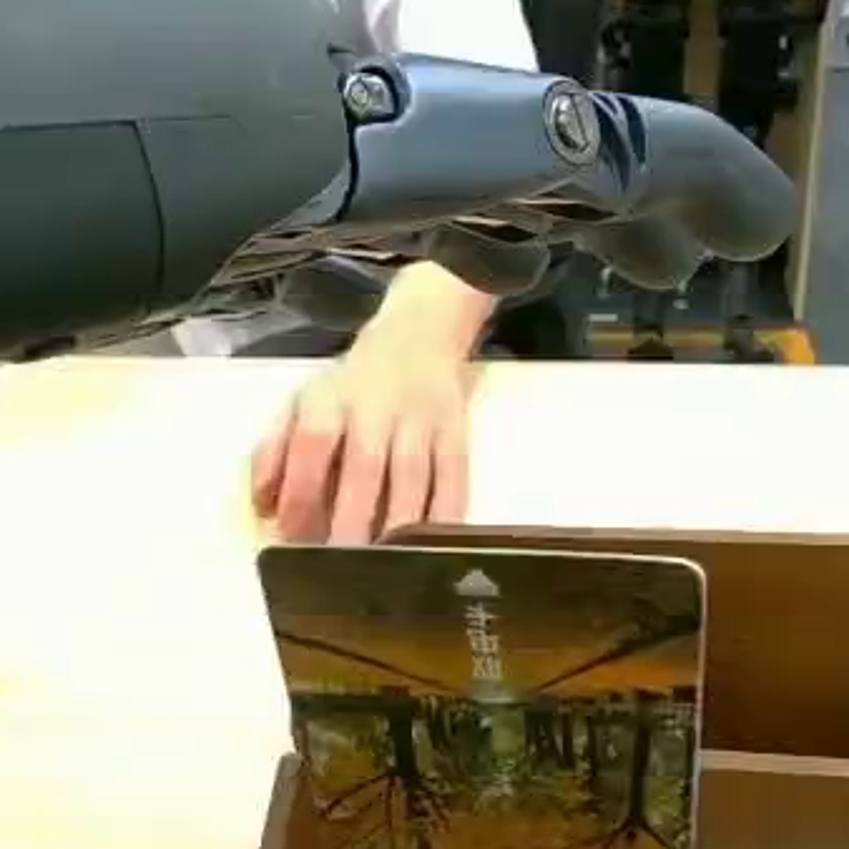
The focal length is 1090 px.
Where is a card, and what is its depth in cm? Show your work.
Pixel: (486, 739)
Edges: (291, 730), (700, 750)
Apparent span = √((700 - 291)² + (750 - 730)²) = 409 px
Real span ≈ 5.1 cm
Distance = focal length × real span / apparent span = 1090 × 5.1 / 409 = 13.6 cm
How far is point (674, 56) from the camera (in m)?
1.965
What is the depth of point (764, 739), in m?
0.162
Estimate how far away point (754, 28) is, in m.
1.899
